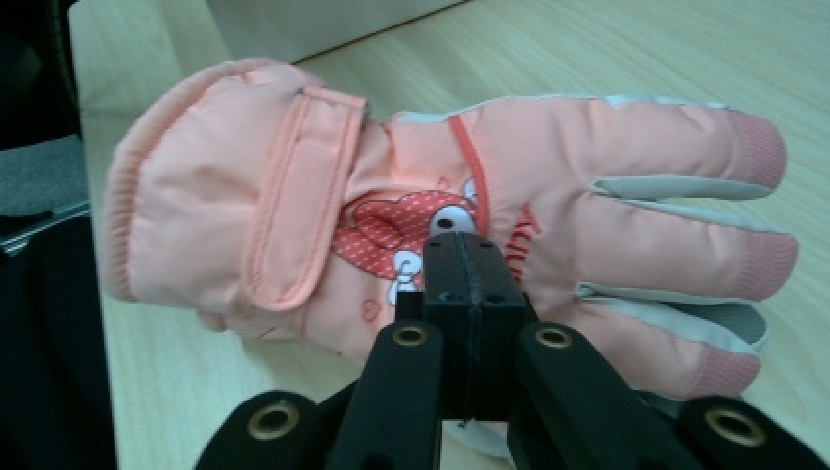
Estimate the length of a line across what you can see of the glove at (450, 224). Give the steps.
Physical size ≈ 21.0 cm
Endpoints: (108, 186), (793, 262)
Size in pixels = √((793 − 108)² + (262 − 186)²) = 689 px
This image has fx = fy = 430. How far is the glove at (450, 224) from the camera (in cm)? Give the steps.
Distance from the camera = focal length × physical size ÷ size in pixels = 430 × 21.0 ÷ 689 = 13.1 cm
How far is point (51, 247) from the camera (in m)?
0.33
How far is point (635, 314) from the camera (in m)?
0.12
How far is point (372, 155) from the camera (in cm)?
13.6
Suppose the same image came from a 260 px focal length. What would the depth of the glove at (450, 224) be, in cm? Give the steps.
Distance from the camera = focal length × physical size ÷ size in pixels = 260 × 21.0 ÷ 689 = 7.9 cm
